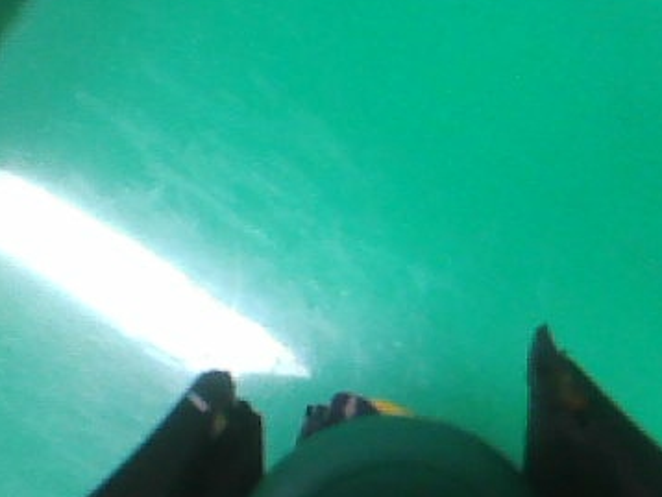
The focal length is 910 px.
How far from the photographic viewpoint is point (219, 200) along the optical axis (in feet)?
0.619

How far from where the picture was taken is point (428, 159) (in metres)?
0.192

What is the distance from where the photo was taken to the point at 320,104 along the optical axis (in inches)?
7.62

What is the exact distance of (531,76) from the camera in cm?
19.6

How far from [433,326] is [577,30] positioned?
0.073 meters

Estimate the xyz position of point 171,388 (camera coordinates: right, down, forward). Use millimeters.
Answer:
(-31, 27, 182)

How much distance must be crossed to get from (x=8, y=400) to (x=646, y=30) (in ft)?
0.504

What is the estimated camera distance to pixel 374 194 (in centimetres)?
19.1

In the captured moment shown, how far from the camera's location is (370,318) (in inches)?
7.33

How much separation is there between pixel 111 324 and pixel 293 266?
3.7 cm

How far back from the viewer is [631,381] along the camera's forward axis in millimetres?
186

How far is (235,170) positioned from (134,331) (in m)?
0.038

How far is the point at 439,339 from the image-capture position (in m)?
0.186

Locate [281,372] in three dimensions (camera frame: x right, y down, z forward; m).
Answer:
(-0.010, 0.024, 0.184)

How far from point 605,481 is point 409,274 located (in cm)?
10.5

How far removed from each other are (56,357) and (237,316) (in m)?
0.035

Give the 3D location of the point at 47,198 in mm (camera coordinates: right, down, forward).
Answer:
(-57, -10, 186)

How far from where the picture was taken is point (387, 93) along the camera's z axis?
0.637 feet
